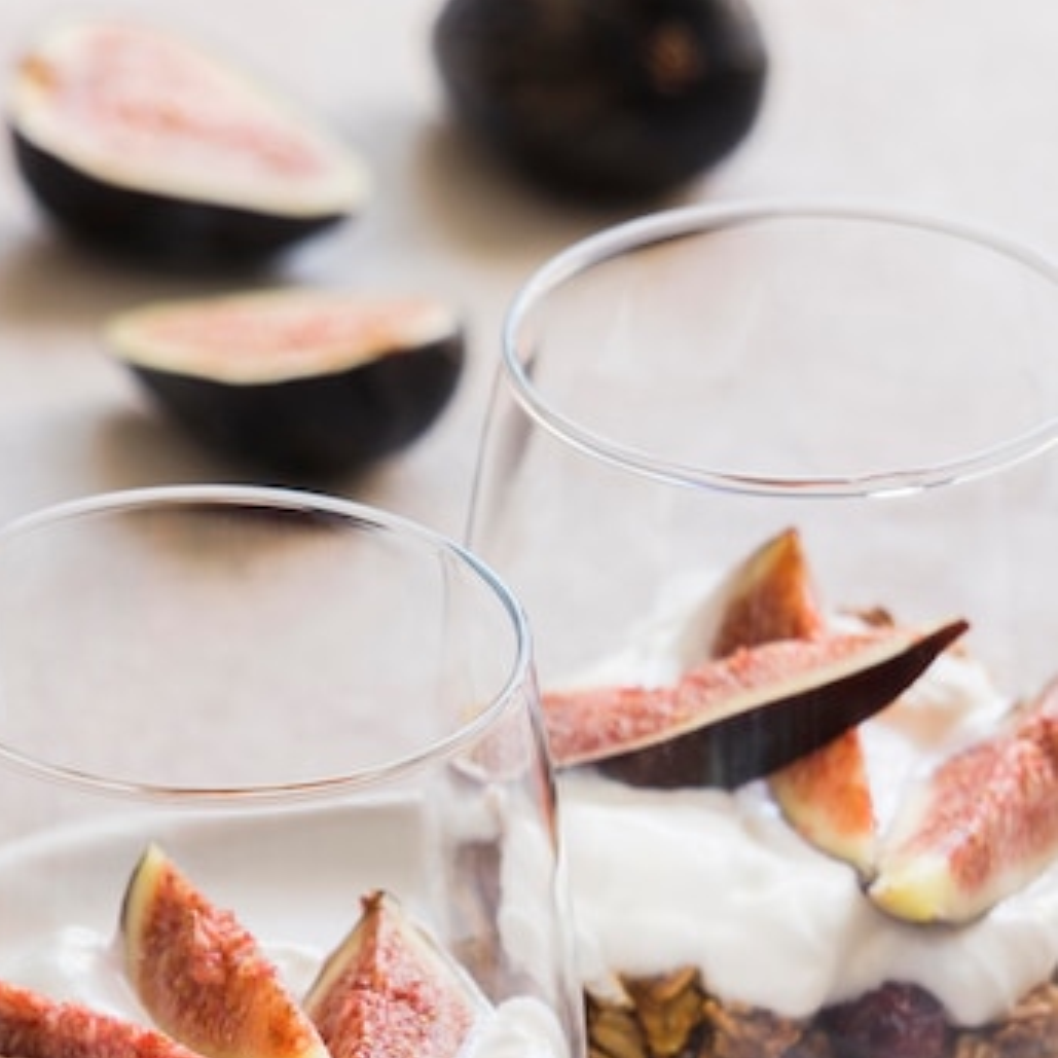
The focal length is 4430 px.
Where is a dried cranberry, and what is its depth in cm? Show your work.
Location: (889, 1028)
Endpoints: (828, 1034), (948, 1022)
Span in pixels = sqrt((948 - 828)^2 + (1034 - 1022)^2) = 121 px
Actual span: about 1.5 cm
Distance = focal length * actual span / span in pixels = 4430 * 1.5 / 121 = 54.9 cm
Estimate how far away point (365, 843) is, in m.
0.577
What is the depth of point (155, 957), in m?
0.526
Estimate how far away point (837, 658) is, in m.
0.567
